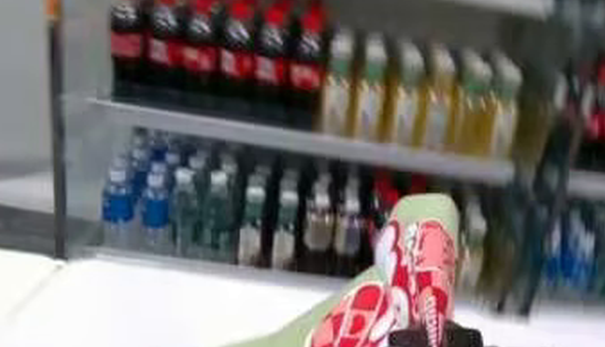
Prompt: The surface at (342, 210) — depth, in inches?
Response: Roughly 52.0 inches from the viewpoint.

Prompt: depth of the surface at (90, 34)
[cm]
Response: The surface at (90, 34) sits about 126.6 centimeters away.

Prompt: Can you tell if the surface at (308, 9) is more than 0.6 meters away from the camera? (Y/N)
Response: Y.

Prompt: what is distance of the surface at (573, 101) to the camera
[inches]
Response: About 43.1 inches from the camera.

